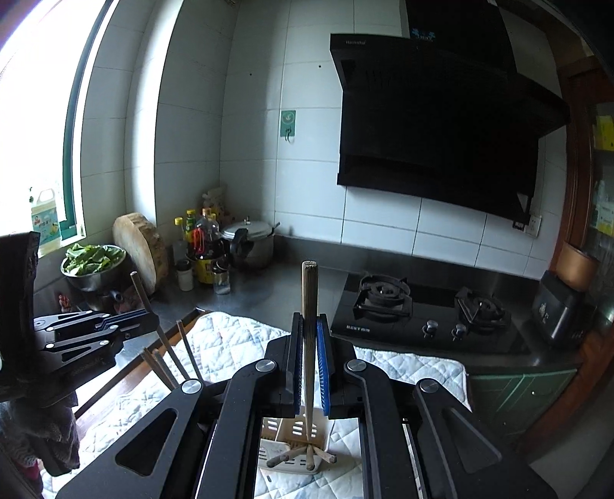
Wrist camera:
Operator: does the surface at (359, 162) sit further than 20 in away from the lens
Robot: Yes
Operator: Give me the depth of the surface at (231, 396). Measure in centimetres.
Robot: 6 cm
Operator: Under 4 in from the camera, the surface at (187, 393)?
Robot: Yes
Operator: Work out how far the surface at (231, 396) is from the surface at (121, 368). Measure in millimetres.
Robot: 611 mm
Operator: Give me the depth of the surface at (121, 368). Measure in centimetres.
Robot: 42 cm
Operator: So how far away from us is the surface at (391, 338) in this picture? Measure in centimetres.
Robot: 64 cm
